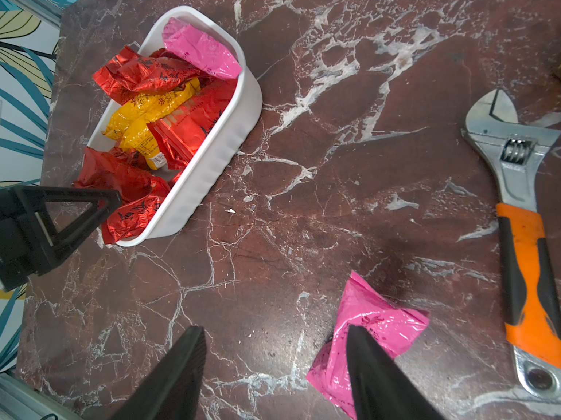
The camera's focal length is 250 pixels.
<question>How much left-right adjustment before the fingers are lined up with the pink sachet located at (x=189, y=43)?</question>
<answer>Left by 7.2 centimeters</answer>
<question>Tell me whether the jaws would still fall short of the pink sachet located at (x=189, y=43) once pushed 9 centimeters along their axis. Yes or no?</question>
<answer>Yes</answer>
